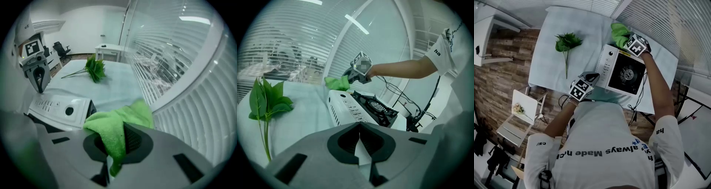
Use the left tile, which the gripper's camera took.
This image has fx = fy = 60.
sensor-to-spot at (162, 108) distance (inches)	6.9
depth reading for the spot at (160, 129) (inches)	7.0
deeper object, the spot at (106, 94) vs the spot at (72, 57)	spot at (72, 57)
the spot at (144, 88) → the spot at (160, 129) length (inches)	8.9
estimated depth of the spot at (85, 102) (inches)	5.1
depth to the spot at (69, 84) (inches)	9.5
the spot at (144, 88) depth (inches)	12.2
